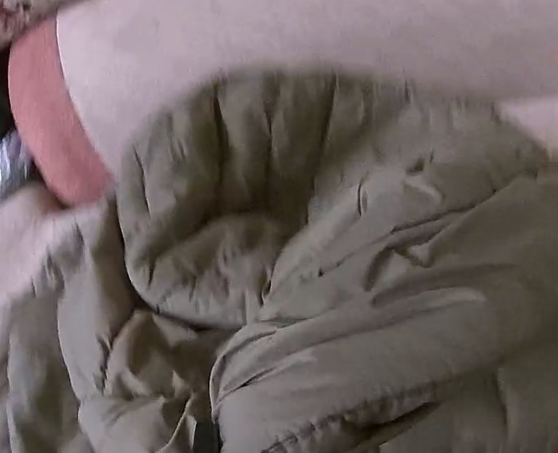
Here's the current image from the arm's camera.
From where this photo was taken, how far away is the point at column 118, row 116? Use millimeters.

441 mm.

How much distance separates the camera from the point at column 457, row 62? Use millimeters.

438 mm.

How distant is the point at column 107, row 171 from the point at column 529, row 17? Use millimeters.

517 mm.

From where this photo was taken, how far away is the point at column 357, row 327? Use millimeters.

104 mm.

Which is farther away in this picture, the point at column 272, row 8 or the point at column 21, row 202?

The point at column 21, row 202.

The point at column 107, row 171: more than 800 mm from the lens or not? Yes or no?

No.

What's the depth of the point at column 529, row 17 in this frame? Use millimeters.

411 mm.

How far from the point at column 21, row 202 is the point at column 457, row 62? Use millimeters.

538 mm.

